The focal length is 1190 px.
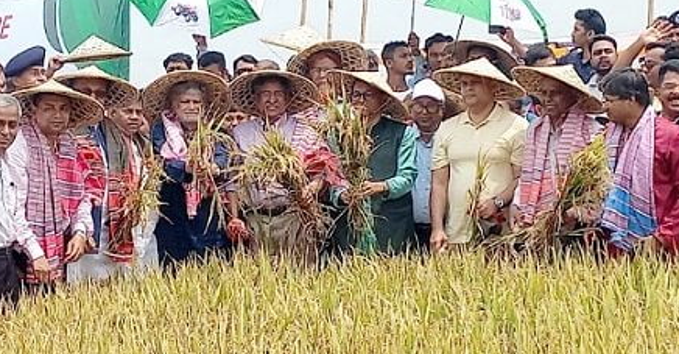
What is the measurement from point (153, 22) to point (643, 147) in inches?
157

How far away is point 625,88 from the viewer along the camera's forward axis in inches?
189

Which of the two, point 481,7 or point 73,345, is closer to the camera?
point 73,345

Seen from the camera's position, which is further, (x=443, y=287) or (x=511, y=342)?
(x=443, y=287)

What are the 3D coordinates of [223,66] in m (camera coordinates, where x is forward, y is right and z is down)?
(7.01, -0.68, -0.65)

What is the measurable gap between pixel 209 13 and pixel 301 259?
2.85m

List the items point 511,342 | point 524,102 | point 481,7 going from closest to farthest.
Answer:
point 511,342, point 524,102, point 481,7

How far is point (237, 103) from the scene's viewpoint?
556 cm

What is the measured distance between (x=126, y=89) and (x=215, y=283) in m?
1.01

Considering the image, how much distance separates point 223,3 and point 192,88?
7.49 feet

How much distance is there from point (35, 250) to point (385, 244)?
1.55 metres

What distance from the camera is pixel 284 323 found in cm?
430

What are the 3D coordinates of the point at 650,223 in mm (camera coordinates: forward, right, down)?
(4916, 1266, 190)

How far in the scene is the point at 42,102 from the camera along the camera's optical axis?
5062 mm

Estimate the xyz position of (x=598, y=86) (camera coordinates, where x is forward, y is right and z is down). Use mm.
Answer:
(5842, 1262, -440)

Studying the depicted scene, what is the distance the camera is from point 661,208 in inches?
194

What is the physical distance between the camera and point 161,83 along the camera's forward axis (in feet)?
18.1

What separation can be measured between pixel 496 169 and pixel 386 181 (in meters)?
0.47

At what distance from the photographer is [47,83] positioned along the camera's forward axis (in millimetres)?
5052

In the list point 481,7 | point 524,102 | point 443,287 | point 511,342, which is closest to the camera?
point 511,342

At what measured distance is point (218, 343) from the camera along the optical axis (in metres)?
4.05

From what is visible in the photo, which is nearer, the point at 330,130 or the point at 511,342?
the point at 511,342

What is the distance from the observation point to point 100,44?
6791 millimetres
